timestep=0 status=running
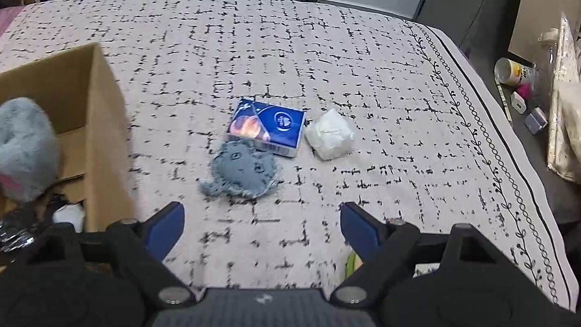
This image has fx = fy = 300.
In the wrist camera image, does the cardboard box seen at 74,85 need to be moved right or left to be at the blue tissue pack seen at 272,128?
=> Right.
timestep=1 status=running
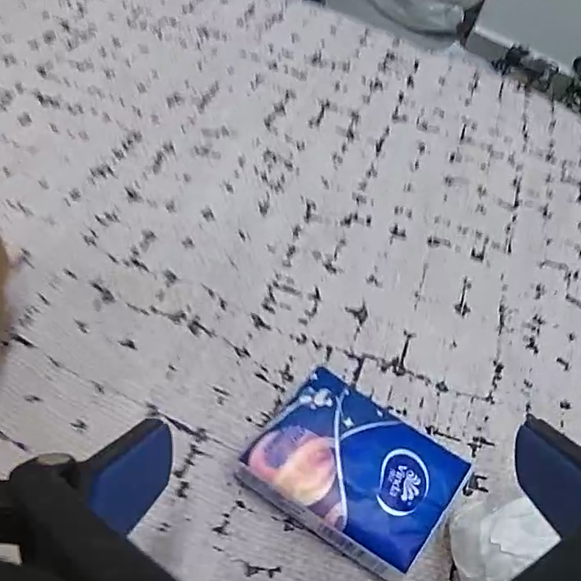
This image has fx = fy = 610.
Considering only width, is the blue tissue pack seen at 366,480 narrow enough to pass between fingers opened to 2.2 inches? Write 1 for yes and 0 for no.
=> 0
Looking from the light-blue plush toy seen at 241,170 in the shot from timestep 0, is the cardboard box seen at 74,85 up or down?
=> Up.
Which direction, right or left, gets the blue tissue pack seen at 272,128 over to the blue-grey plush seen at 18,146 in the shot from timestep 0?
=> Left.
